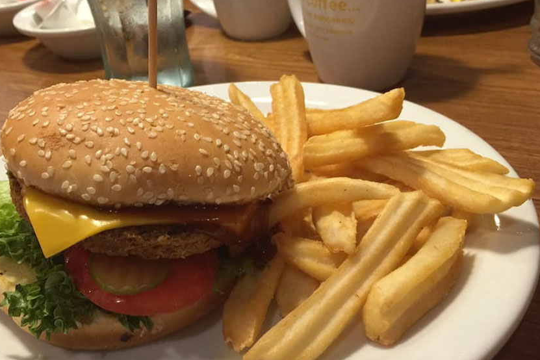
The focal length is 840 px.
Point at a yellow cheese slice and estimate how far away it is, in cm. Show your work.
Location: (79, 220)
Opposite edges: (30, 220), (180, 221)
Size in pixels = √((180 − 30)² + (221 − 220)²) = 150 px
Actual size ≈ 5.6 cm
Depth = focal length × actual size ÷ size in pixels = 840 × 5.6 ÷ 150 = 31.4 cm
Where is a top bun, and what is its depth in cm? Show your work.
Location: (141, 145)
Opposite edges: (0, 134), (287, 160)
Size in pixels = √((287 − 0)² + (160 − 134)²) = 288 px
Actual size ≈ 11.1 cm
Depth = focal length × actual size ÷ size in pixels = 840 × 11.1 ÷ 288 = 32.4 cm
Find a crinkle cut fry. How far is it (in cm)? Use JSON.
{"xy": [342, 291], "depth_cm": 30.3}
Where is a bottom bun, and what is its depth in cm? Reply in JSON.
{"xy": [100, 320], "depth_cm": 32.9}
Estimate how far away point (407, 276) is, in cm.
29.2
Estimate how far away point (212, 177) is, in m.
0.318
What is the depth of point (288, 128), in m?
0.371
